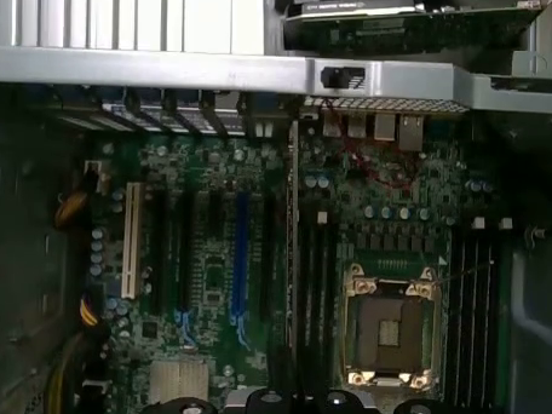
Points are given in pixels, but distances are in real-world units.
how far between pixel (454, 124) and pixel (82, 381)
Round it. about 34 cm
Could you work out the distance between pixel (229, 199) and pixel (547, 86)? Round it. about 22 cm
For the log: distance between pixel (144, 364) and pixel (75, 297)? Round it. about 7 cm
Given pixel (75, 297) and pixel (547, 86), return the one farther from the camera. pixel (75, 297)
What's the distance from my viewpoint to pixel (229, 199)? Round it. about 37 cm
Depth of pixel (176, 133) from the viewer? Round it. about 36 cm
What is the distance between the camera and pixel (82, 381)? Round it. about 36 cm
